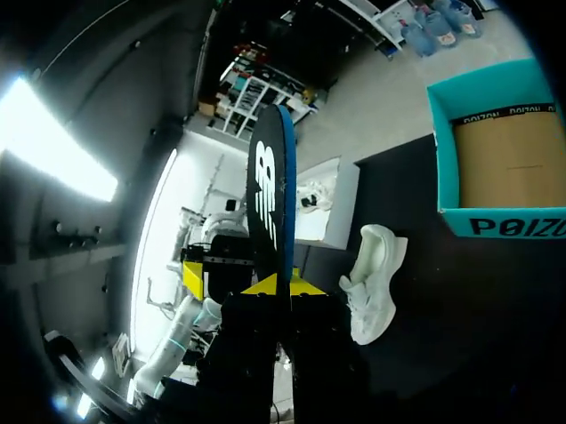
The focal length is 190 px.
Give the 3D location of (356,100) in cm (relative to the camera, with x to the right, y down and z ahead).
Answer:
(101.0, -153.9, 212.2)

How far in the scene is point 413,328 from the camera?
0.275 m

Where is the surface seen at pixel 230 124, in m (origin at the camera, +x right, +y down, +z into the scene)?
(-1.487, -2.496, 4.808)

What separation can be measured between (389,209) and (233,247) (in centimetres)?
41.5

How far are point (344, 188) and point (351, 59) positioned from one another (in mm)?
3610

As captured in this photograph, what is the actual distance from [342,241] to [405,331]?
0.330m

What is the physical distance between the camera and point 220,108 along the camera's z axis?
414.1 centimetres

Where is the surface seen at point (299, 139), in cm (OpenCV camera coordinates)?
(31.9, -142.3, 348.2)

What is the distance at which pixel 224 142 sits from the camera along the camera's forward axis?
4.843 metres

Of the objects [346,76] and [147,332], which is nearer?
[346,76]

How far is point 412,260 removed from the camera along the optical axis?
34.8 cm

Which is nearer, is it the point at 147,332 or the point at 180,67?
the point at 180,67

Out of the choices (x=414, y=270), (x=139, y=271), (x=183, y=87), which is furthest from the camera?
(x=139, y=271)

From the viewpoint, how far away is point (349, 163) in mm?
592

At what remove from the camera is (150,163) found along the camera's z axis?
4003 mm

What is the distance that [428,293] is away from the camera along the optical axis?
11.03 inches

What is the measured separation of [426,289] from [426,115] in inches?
61.42

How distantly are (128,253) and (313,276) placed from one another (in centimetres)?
517.4

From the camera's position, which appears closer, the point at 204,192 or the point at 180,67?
the point at 180,67

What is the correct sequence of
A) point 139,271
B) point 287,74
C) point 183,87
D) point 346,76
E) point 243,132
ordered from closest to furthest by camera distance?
point 346,76, point 287,74, point 183,87, point 139,271, point 243,132

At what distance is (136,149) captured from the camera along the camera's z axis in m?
3.395

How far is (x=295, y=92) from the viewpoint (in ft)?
9.705

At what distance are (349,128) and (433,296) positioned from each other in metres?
2.292
